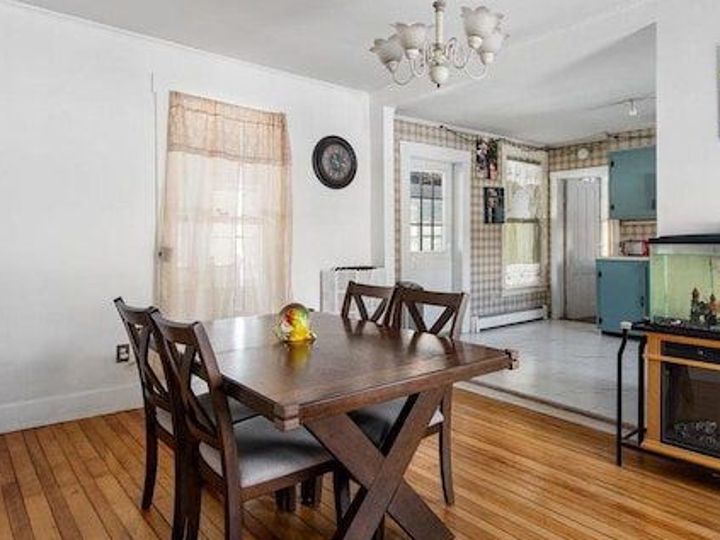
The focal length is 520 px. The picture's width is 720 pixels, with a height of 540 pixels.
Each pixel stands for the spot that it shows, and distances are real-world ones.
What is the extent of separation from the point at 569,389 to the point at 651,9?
240 centimetres

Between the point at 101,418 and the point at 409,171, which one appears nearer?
the point at 101,418

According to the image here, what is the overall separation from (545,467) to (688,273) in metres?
1.14

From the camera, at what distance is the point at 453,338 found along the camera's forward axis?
209cm

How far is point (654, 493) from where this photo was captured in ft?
7.32

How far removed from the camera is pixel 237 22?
3193 millimetres

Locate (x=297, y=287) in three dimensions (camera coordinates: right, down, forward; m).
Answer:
(-0.51, 0.14, 4.24)

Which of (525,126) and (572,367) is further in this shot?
(525,126)

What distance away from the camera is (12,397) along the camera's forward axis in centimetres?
307

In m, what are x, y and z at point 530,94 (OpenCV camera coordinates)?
(1.46, -1.50, 4.35)

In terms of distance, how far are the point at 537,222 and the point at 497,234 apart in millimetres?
813

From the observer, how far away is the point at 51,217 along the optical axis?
315 cm

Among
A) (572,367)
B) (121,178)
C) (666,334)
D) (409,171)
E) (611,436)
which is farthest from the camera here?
(409,171)

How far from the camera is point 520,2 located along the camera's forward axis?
114 inches

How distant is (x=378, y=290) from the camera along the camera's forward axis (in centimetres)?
263

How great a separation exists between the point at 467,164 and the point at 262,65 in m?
2.64

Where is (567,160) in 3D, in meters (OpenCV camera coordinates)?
(2.65, -1.39, 6.49)

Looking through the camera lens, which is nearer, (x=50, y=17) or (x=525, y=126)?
(x=50, y=17)

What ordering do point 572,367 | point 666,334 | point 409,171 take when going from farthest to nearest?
point 409,171, point 572,367, point 666,334

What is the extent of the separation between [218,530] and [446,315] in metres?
1.25

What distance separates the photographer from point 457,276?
576 centimetres

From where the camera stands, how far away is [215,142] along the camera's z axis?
12.2 feet

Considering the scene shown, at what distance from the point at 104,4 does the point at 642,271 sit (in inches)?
207
